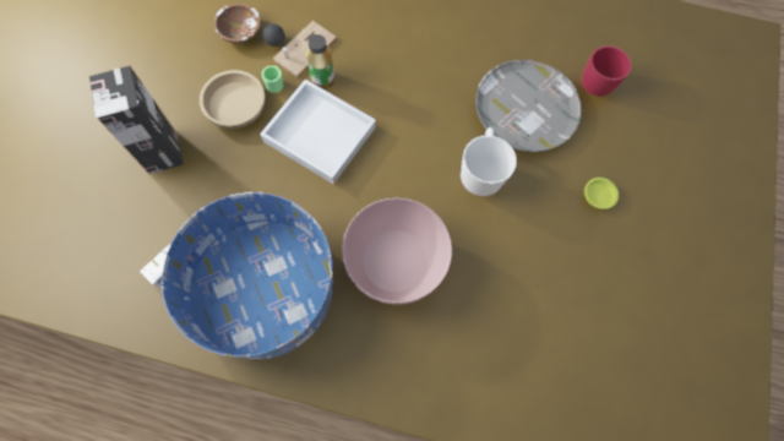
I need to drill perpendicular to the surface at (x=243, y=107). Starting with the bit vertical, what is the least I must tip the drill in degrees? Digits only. 0
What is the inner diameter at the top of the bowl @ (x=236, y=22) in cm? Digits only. 7.5
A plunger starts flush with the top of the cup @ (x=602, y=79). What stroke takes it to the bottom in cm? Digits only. 5.5
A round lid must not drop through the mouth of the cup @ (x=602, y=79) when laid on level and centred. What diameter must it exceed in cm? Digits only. 6.5
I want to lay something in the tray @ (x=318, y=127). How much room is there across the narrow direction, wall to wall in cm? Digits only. 12.0
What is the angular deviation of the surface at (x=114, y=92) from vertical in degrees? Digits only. 90
